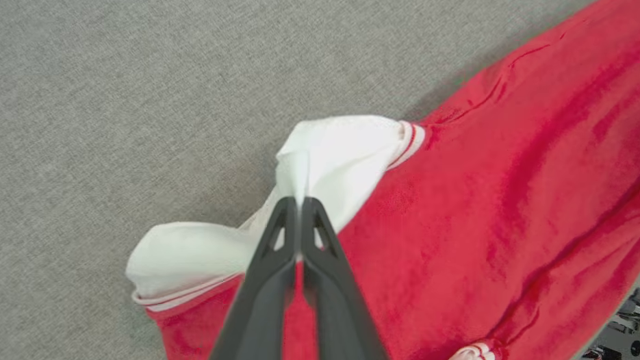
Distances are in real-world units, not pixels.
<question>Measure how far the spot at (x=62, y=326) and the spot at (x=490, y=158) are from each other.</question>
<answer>approx 274 mm</answer>
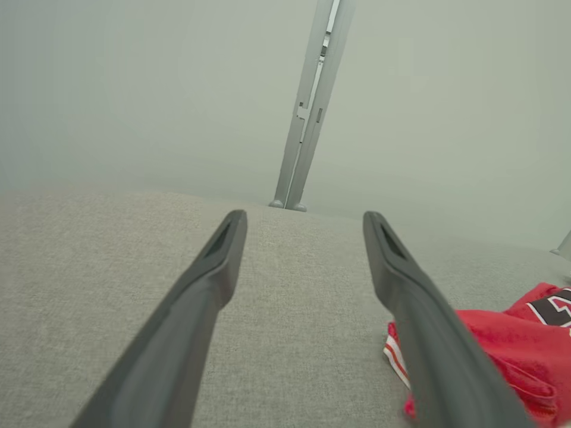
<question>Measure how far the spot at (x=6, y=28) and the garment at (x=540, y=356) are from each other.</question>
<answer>approx 986 mm</answer>
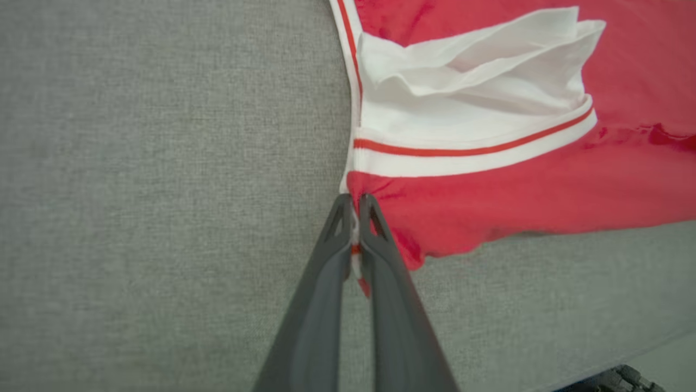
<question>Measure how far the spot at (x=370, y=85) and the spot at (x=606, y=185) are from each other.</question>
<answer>approx 157 mm</answer>
